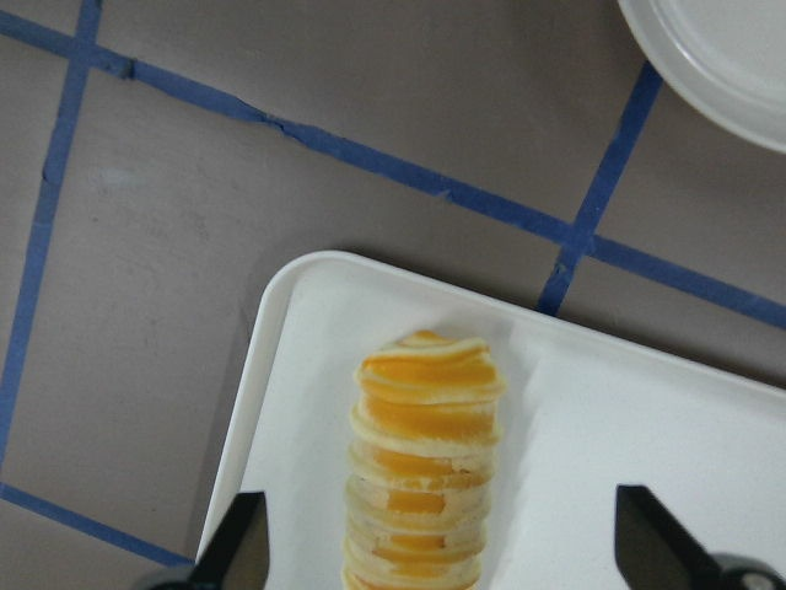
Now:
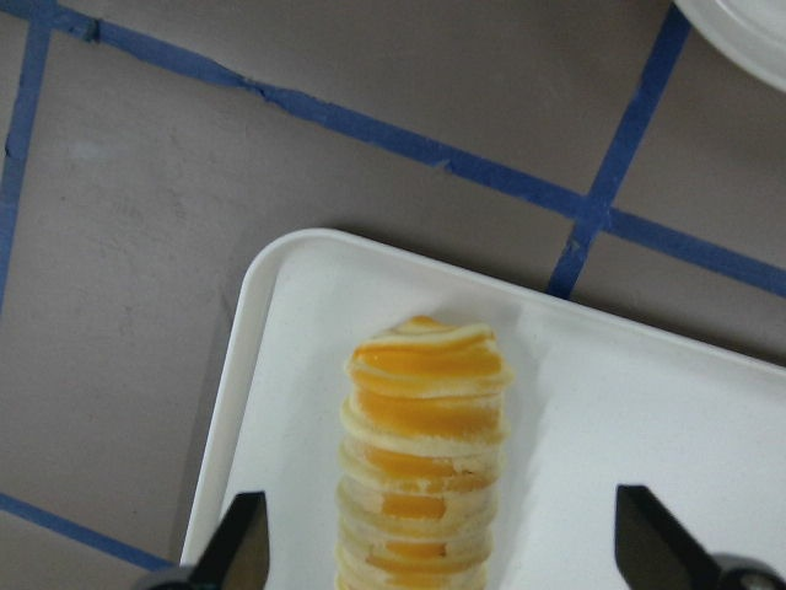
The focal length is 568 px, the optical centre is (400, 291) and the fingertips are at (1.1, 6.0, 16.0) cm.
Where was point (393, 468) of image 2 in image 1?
[398, 468]
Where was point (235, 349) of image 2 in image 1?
[252, 360]
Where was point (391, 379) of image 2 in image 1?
[397, 387]
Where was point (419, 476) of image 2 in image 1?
[421, 474]
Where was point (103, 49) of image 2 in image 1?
[137, 86]
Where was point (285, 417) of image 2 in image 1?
[297, 421]
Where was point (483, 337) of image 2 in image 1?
[479, 350]
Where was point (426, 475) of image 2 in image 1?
[428, 474]
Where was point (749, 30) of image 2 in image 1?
[713, 82]
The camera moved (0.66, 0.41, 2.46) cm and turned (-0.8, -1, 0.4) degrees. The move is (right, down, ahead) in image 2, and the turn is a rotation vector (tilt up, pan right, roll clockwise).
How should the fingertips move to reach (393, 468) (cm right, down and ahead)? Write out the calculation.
Same point in image 1: (398, 468)
Lens distortion: small
Corrected for the turn = (398, 468) rotated by (0.8, 1, -0.4) degrees = (409, 459)
Parallax in x = 409 - 393 = 16 px
Pixels from centre = 409 - 400 = 9 px
Depth = (focal length * move right - pixels from centre * move ahead) / parallax = (568 * 0.66 - 9 * 2.46) / 16 = (374.88 - 22.14) / 16 = 352.74 / 16 = 22.0 cm
Right of the camera = (x - centre x) * depth / focal length = (393 - 400) * 22.0 / 568 = -0.3 cm
Down from the camera = (y - centre y) * depth / focal length = (468 - 291) * 22.0 / 568 = 6.9 cm
From the fingertips = (right, down, depth) - fingertips = (-0.3, 6.9, 22.0) - (1.1, 6.0, 16.0) = (-1.4, 0.9, 6.0) cm
Is that point where the fingertips would close? no
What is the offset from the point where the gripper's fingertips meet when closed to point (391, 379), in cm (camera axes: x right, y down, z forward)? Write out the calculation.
Same point in image 1: (397, 387)
Lens distortion: small
Corrected for the turn = (397, 387) rotated by (0.8, 1, -0.4) degrees = (408, 379)
Parallax in x = 408 - 391 = 17 px
Pixels from centre = 408 - 400 = 8 px
Depth = (focal length * move right - pixels from centre * move ahead) / parallax = (568 * 0.66 - 8 * 2.46) / 17 = (374.88 - 19.68) / 17 = 355.2 / 17 = 20.9 cm
Right of the camera = (x - centre x) * depth / focal length = (391 - 400) * 20.9 / 568 = -0.3 cm
Down from the camera = (y - centre y) * depth / focal length = (379 - 291) * 20.9 / 568 = 3.2 cm
From the fingertips = (right, down, depth) - fingertips = (-0.3, 3.2, 20.9) - (1.1, 6.0, 16.0) = (-1.4, -2.8, 4.9) cm
Is that point where the fingertips would close? no
